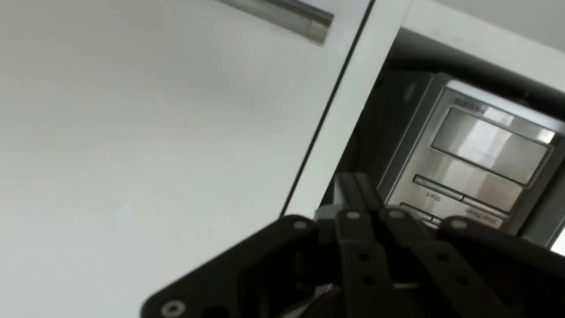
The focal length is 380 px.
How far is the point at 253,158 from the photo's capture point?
0.247 m

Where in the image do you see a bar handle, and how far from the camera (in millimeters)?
(258,3), 191 millimeters

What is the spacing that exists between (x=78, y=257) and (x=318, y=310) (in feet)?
0.830

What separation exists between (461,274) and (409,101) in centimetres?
19.9

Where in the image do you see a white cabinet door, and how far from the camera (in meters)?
(156, 135), 0.251 meters

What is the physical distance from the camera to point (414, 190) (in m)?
0.247

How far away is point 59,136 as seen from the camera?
0.257m

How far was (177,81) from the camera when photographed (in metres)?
0.240

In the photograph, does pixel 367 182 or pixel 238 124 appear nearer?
pixel 367 182

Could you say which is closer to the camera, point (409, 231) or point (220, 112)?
point (409, 231)

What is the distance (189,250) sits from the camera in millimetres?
271

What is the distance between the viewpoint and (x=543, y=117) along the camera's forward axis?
0.744 feet

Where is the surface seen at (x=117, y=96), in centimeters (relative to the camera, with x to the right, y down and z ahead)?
(-10.8, -4.1, 24.7)

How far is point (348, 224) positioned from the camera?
121 mm

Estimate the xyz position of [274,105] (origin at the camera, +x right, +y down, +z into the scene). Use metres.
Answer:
(-0.005, -0.034, 0.237)

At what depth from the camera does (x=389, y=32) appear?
0.216 m

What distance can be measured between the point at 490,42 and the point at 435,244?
15.6 centimetres

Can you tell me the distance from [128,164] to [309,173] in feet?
0.405

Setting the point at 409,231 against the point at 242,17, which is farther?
the point at 242,17
